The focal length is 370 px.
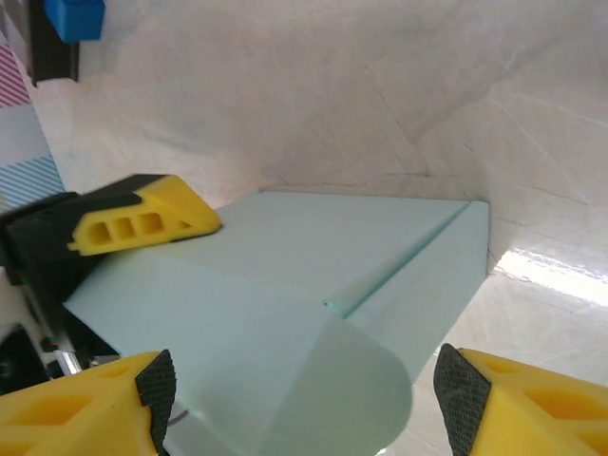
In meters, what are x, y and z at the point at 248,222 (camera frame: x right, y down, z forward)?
(-0.026, -0.003, 0.190)

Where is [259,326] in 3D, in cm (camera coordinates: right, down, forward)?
(-1.1, 2.8, 10.7)

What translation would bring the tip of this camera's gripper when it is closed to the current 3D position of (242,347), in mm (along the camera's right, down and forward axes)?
(-17, -2, 11)

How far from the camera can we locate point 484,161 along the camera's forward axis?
15.6 cm

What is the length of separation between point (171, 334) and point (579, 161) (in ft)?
0.507

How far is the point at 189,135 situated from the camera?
0.300 m

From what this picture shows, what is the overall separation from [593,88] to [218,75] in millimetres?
204

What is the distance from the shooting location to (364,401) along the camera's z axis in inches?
3.95

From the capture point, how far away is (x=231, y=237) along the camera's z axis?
17.5 centimetres

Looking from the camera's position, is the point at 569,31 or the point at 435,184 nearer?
the point at 569,31

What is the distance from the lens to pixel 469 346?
19.7 cm

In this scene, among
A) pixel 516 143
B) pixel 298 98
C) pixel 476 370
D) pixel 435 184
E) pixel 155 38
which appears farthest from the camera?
pixel 155 38

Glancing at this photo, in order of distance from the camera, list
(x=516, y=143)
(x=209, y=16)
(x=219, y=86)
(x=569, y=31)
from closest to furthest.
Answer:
(x=569, y=31) < (x=516, y=143) < (x=209, y=16) < (x=219, y=86)

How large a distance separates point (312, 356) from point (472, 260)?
0.098 m

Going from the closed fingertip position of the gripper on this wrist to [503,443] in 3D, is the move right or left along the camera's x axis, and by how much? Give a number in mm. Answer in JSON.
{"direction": "right", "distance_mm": 34}

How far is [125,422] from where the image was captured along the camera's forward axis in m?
0.070

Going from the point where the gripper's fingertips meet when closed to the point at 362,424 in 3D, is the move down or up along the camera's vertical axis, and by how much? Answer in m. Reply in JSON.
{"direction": "down", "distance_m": 0.018}

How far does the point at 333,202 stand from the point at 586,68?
11.5cm

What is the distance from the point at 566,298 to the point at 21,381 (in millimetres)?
230

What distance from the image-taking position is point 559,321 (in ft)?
0.526

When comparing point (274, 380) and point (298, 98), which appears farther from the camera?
point (298, 98)

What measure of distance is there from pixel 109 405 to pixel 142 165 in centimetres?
35.4

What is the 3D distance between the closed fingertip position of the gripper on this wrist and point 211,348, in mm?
31

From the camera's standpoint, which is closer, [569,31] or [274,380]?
[274,380]

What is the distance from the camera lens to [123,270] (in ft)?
0.571

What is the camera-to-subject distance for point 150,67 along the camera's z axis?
0.982ft

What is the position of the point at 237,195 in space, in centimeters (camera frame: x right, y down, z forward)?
(-4.7, -2.6, 28.7)
